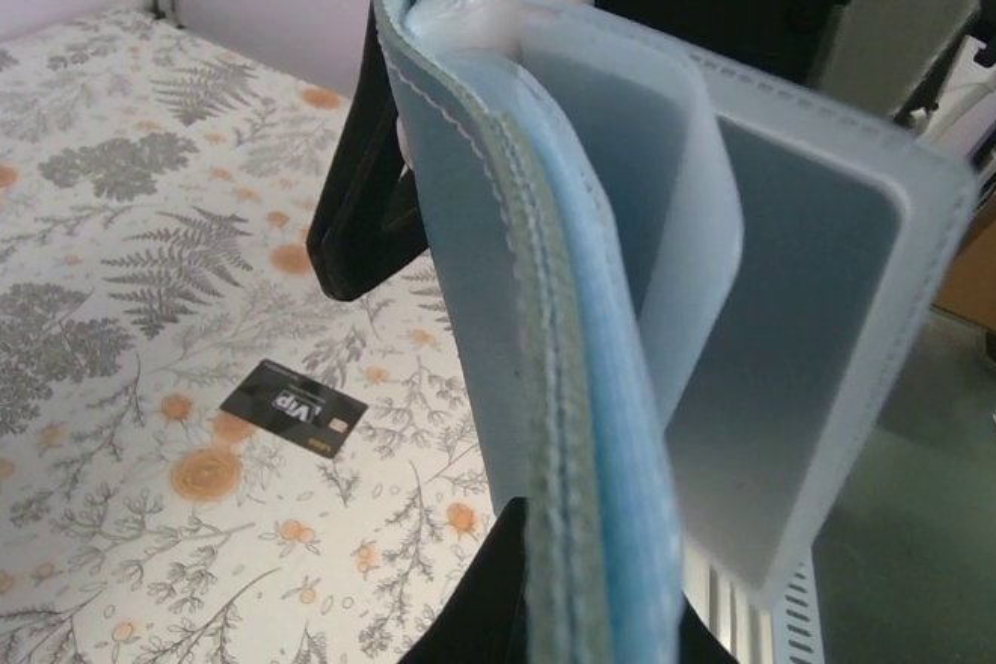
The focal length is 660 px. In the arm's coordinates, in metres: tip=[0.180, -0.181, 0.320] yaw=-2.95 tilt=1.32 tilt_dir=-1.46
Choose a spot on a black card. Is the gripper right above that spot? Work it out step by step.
Black card: at (281, 400)
Spot straight below the gripper: (570, 536)
Error right in the image ≈ -0.112 m
Error up in the image ≈ 0.254 m
Image right, in the arm's axes = (cos(yaw), sin(yaw)) = (cos(-2.95), sin(-2.95)) = (-0.982, -0.190)
Image up, in the arm's axes = (-sin(yaw), cos(yaw)) = (0.190, -0.982)
Move = error right × image right + error up × image up = -0.112 × (-0.982, -0.190) + 0.254 × (0.190, -0.982) = (0.158, -0.228) m
Goal = tip + move = (0.180, -0.181) + (0.158, -0.228) = (0.338, -0.409) m
Length of the move = √(0.158² + (-0.228)²) = 0.277 m
Lined up (within 0.02 m)? 0.277 ≥ 0.02, so no
